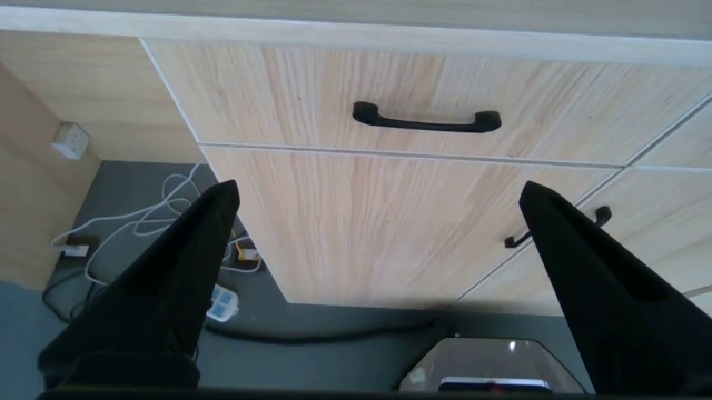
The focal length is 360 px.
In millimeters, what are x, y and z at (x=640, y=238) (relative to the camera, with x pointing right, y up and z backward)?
(414, -43, -539)

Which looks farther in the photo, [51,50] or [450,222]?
[51,50]

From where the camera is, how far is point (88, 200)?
111.3cm

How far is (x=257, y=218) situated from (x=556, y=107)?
38.8 centimetres

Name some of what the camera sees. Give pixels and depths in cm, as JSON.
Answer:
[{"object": "drawer fronts", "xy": [367, 211], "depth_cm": 49.2}]

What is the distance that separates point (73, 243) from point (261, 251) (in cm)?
77.5

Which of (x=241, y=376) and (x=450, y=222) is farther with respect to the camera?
(x=241, y=376)

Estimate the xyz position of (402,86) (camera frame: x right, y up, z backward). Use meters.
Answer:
(0.035, 0.096, -0.289)

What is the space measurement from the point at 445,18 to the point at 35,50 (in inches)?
39.64

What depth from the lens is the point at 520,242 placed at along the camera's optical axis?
54.6 centimetres

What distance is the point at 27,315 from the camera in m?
0.978

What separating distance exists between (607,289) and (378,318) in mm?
988

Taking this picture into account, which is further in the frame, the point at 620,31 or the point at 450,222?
the point at 450,222

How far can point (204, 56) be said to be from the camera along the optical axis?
0.879ft

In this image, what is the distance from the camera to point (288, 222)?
530mm

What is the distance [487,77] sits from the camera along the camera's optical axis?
10.92 inches

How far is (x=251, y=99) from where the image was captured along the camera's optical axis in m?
0.309

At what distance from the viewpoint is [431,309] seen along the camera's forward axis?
3.345 ft
